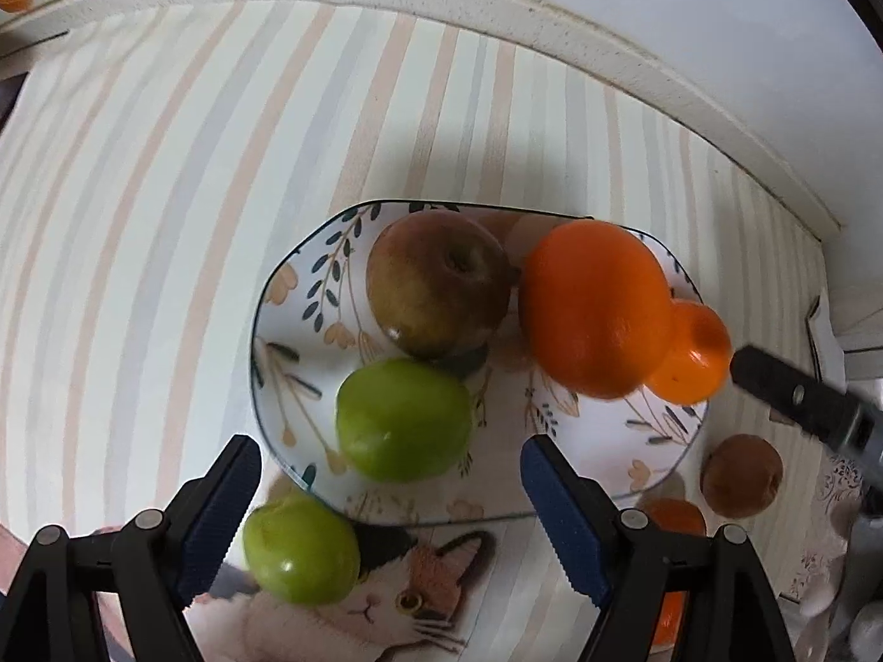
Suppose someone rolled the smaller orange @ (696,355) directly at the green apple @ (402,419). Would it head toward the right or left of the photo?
Left.
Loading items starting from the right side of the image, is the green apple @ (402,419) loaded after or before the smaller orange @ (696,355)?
After.
